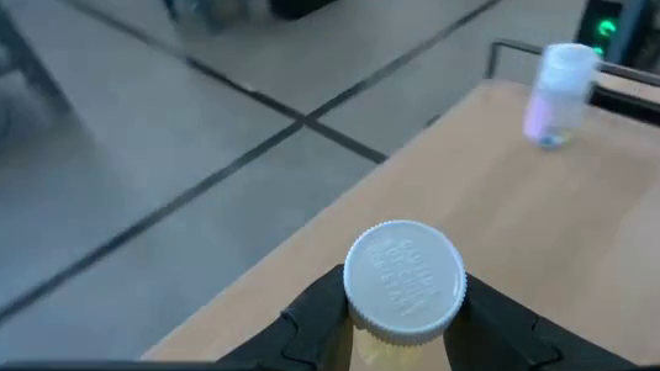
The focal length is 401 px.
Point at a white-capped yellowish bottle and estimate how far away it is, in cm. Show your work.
Pixel: (403, 286)
Opposite edges: (350, 305), (465, 284)
Span in the image = √((465 - 350)² + (305 - 284)²) = 117 px
Real span ≈ 2.4 cm
Depth = focal length · real span / span in the image = 401 · 2.4 / 117 = 8.2 cm
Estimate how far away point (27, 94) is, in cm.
238.8
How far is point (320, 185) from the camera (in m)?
1.711
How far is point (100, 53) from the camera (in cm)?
276.9
